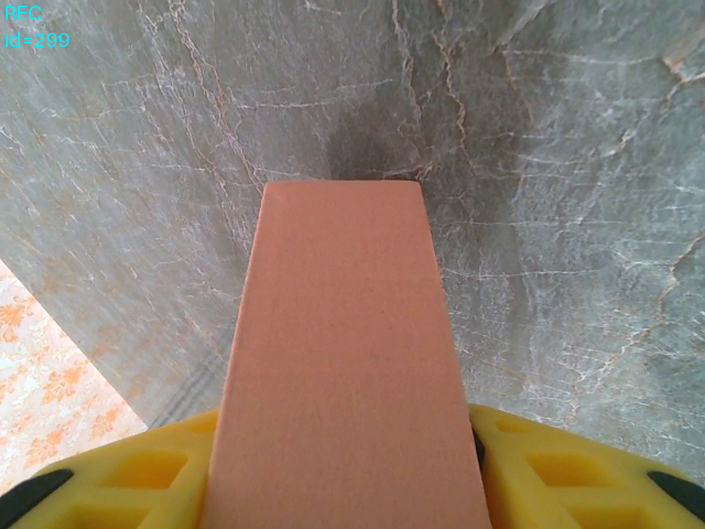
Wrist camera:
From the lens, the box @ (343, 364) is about seven centimetres away.
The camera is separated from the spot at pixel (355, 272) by nine centimetres.
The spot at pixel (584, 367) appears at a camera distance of thirteen centimetres.
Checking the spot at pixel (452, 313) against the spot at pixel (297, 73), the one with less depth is the spot at pixel (297, 73).
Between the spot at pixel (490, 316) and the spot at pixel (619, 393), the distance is five centimetres.
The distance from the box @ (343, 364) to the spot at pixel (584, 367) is ten centimetres.
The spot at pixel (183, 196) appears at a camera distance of seventeen centimetres.
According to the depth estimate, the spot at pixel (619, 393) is thirteen centimetres from the camera.
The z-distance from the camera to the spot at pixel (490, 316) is fourteen centimetres.
